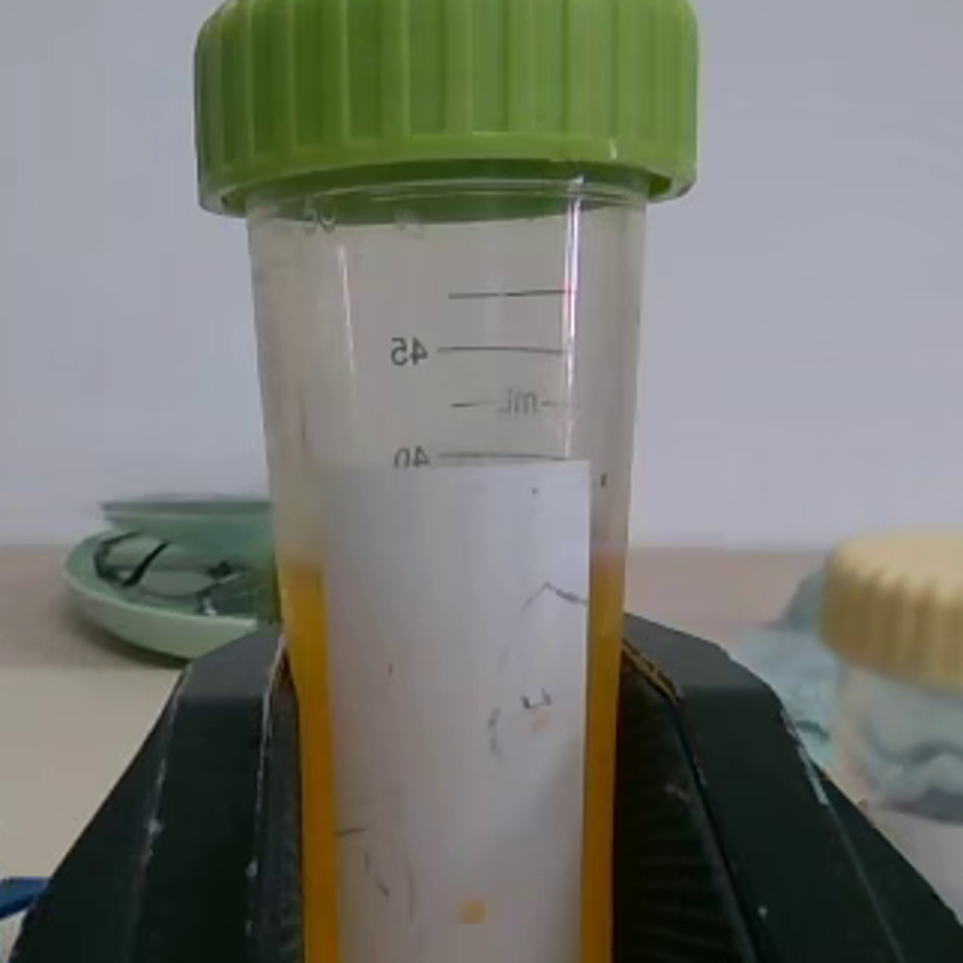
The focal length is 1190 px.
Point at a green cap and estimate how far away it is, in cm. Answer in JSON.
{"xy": [405, 58], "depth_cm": 6.8}
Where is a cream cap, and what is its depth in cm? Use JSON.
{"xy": [928, 605], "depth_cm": 14.2}
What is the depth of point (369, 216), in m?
0.07
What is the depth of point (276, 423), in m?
0.08
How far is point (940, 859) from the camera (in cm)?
14.7
